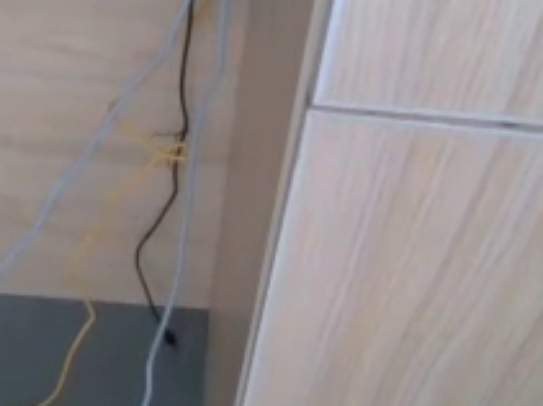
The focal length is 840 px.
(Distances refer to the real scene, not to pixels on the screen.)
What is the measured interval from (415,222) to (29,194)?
0.772 m

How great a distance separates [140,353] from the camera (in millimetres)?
1212

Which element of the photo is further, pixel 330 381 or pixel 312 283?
pixel 330 381

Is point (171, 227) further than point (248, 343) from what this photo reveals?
Yes

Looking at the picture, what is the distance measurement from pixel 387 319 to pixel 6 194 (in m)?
0.740

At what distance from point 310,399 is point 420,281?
136mm

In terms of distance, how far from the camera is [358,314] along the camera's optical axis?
50.8 cm

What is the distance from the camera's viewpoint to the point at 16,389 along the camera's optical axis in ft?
3.793

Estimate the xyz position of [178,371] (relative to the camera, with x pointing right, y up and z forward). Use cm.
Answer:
(-12.9, -23.7, 120.1)

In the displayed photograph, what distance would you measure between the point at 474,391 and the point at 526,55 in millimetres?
262

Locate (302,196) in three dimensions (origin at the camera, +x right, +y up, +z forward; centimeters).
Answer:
(1.5, 0.2, 43.8)

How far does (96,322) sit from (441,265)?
0.845 metres

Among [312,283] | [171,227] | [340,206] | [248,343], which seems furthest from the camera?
[171,227]

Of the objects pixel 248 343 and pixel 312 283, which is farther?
pixel 248 343

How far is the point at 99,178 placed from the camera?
1097 mm

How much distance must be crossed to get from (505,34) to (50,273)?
0.965 m

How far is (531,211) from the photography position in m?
0.445

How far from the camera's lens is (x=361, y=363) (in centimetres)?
54.2

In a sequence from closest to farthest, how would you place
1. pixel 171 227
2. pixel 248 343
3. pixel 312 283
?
pixel 312 283
pixel 248 343
pixel 171 227

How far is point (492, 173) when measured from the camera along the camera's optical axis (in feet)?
1.398

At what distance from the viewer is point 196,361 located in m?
1.214

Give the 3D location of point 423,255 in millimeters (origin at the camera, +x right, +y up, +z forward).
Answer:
(80, -29, 470)

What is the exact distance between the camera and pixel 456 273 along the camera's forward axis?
479mm
